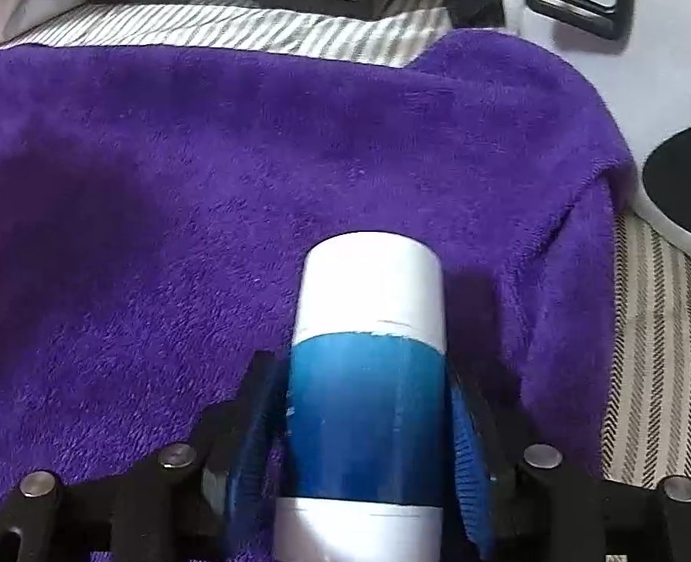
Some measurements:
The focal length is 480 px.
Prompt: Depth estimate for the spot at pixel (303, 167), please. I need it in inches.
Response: It's about 6.4 in away.

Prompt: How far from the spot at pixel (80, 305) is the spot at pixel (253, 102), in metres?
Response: It comes to 0.093 m.

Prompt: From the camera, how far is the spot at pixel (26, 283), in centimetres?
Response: Maybe 14.7 cm.

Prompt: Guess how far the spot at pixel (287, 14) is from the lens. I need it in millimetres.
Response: 235 mm from the camera.

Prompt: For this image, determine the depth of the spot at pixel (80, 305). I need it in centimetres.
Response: 14.3 cm.

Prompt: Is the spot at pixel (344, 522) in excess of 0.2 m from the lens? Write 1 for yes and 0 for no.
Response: 0

